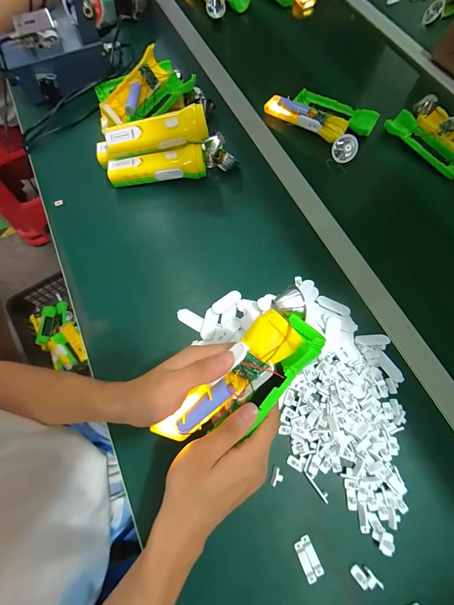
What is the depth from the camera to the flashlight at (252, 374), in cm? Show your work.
Opposite edges: (299, 288), (170, 439)
Physical size parallel to the image plane: about 18.4 cm
Size in pixels = sqrt((299 - 170)^2 + (439 - 288)^2) = 199 px
Focal length: about 270 px
Distance from the camera = focal length * physical size / size in pixels = 270 * 18.4 / 199 = 25.0 cm
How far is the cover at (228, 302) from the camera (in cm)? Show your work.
Opposite edges: (213, 312), (240, 293)
Physical size parallel to the image plane: about 4.9 cm
Size in pixels = sqrt((240 - 213)^2 + (312 - 293)^2) = 33 px
Distance from the camera = focal length * physical size / size in pixels = 270 * 4.9 / 33 = 40.1 cm
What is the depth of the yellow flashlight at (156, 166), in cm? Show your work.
Opposite edges: (107, 171), (204, 160)
Physical size parallel to the image plane: about 16.9 cm
Size in pixels = sqrt((204 - 107)^2 + (171 - 160)^2) = 98 px
Distance from the camera = focal length * physical size / size in pixels = 270 * 16.9 / 98 = 46.6 cm
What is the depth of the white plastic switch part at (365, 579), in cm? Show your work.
Opposite edges: (351, 566), (383, 589)
Physical size parallel to the image plane: about 4.2 cm
Size in pixels = sqrt((383 - 351)^2 + (589 - 566)^2) = 39 px
Distance from the camera = focal length * physical size / size in pixels = 270 * 4.2 / 39 = 29.1 cm
